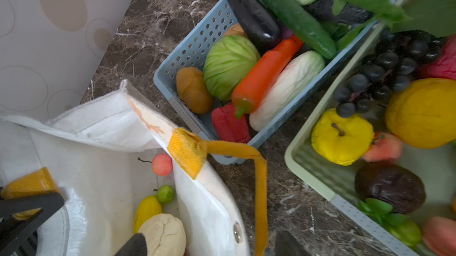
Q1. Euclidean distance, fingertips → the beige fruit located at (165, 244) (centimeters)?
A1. 18.5

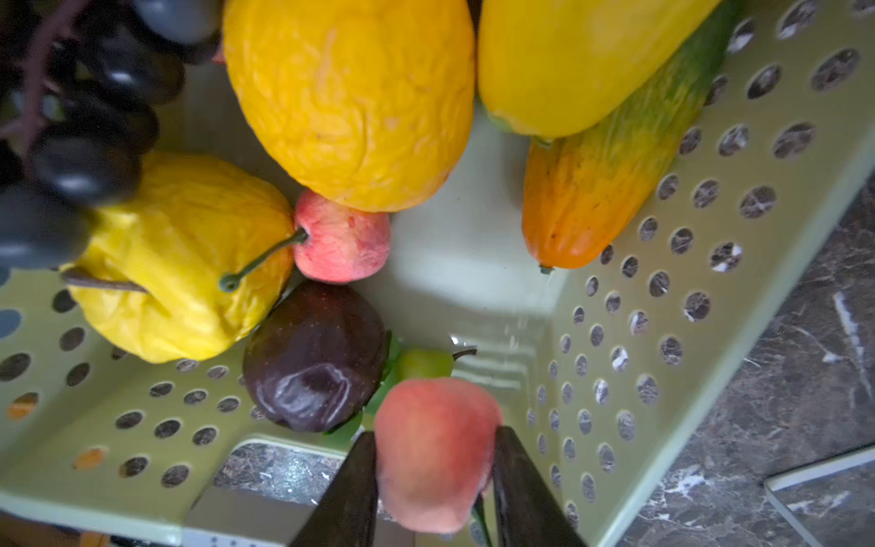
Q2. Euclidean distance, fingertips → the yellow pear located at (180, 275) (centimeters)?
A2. 9.1

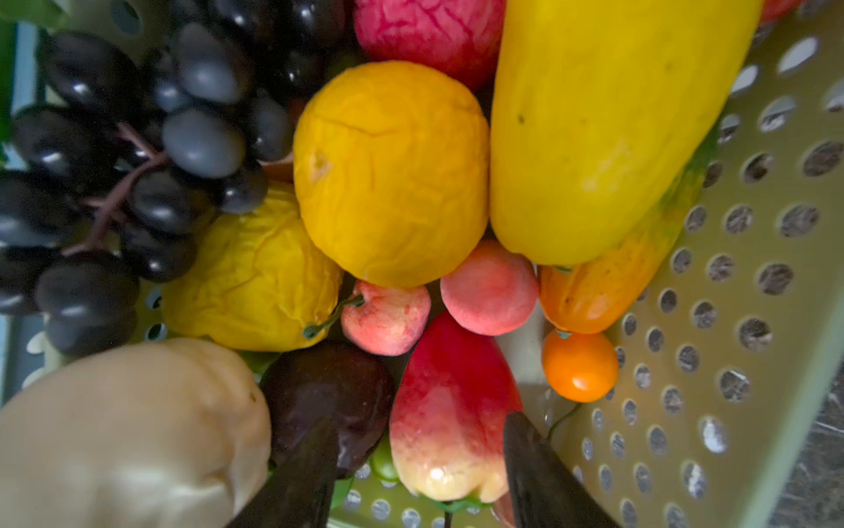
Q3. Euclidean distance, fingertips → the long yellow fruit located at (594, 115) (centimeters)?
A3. 9.4

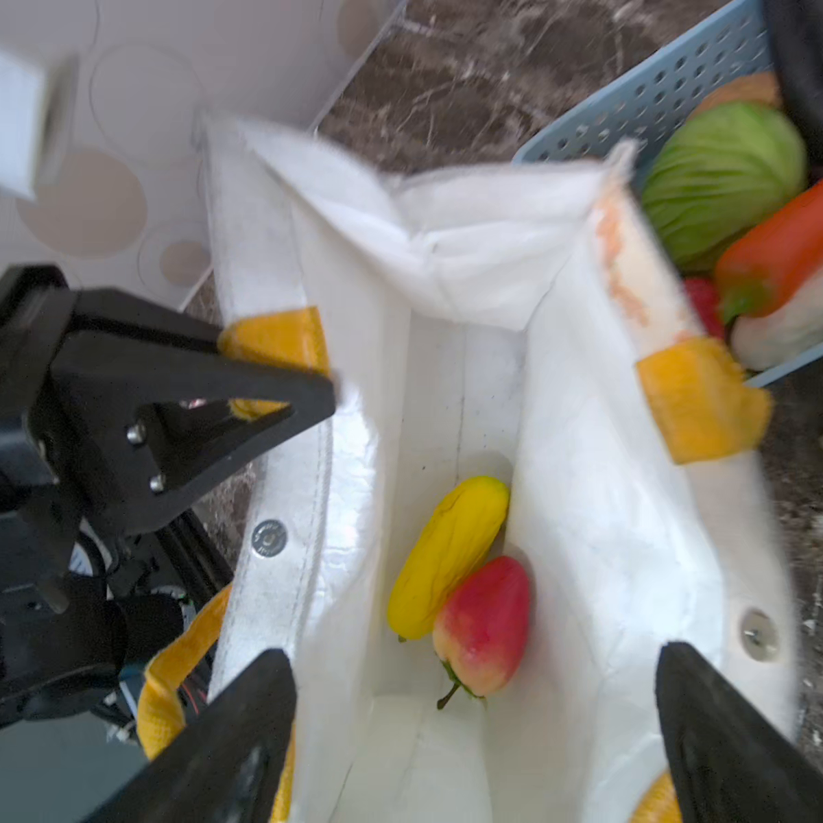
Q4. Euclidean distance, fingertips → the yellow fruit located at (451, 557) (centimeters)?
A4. 22.6

